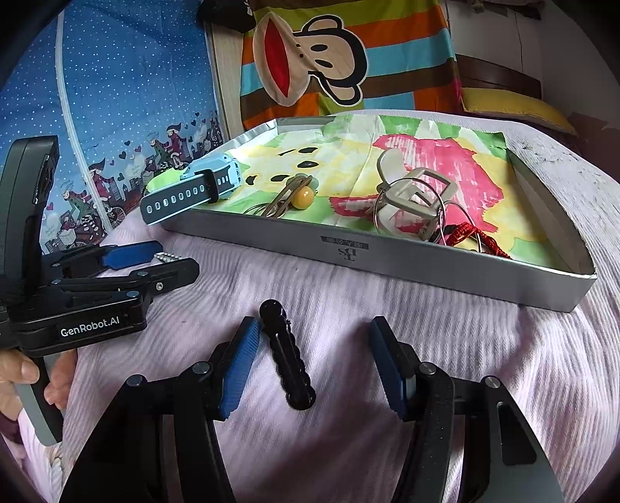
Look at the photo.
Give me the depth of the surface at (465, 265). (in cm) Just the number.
9.5
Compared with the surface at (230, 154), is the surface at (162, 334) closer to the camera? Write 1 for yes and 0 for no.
1
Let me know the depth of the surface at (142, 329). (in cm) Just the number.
9.2
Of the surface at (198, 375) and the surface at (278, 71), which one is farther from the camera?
surface at (278, 71)
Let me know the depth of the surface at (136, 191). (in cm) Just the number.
65.4
